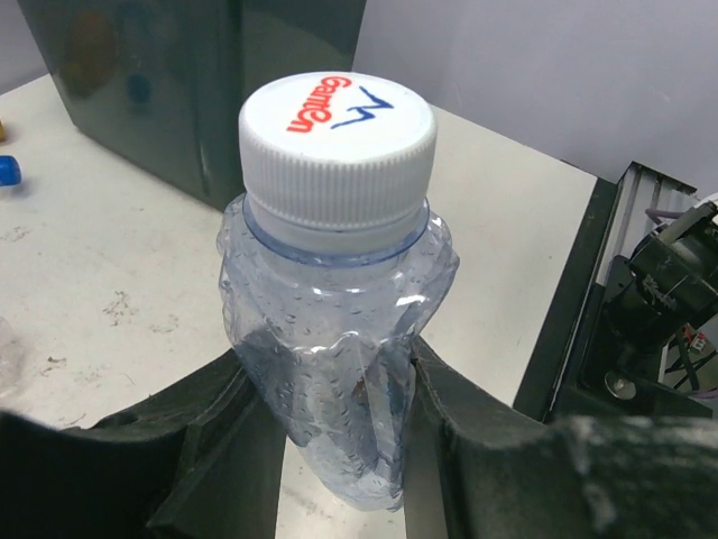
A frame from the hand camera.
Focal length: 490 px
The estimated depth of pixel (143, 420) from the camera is 2.9in.
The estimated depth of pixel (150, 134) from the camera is 19.0in.
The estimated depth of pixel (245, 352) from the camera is 3.9in.
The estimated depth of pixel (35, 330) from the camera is 16.3in.
